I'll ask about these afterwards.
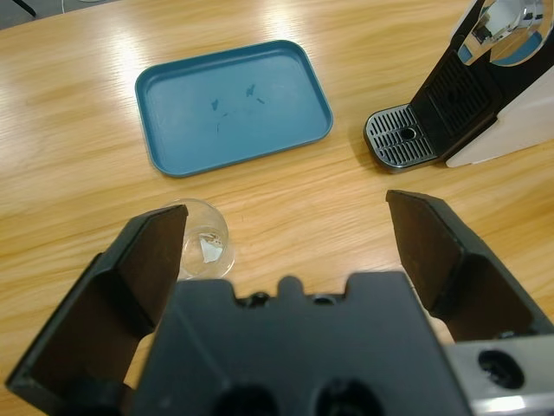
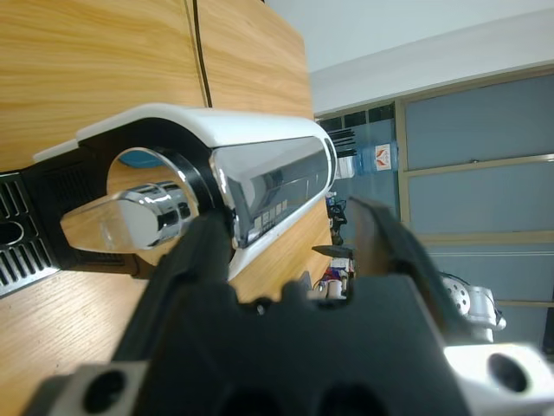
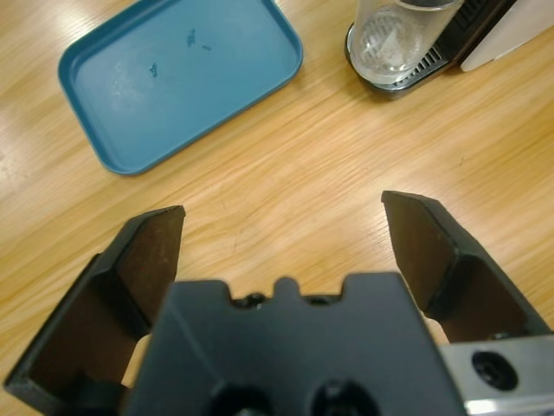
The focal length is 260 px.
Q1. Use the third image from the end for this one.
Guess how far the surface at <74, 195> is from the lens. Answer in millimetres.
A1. 304 millimetres

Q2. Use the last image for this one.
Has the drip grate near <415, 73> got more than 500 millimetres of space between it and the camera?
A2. No

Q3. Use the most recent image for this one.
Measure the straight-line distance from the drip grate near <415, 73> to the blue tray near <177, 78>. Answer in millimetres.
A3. 238 millimetres

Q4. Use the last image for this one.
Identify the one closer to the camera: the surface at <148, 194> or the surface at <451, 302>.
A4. The surface at <451, 302>

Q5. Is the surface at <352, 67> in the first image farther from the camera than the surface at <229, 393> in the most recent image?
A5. Yes

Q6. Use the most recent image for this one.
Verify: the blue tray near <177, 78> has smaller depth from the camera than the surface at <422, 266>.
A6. No

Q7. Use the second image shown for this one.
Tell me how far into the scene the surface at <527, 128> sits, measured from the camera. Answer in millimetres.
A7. 1851 millimetres

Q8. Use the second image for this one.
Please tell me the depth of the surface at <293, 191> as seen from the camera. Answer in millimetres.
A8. 178 millimetres

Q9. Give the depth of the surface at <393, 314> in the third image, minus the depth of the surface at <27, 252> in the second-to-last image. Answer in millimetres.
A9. -141 millimetres

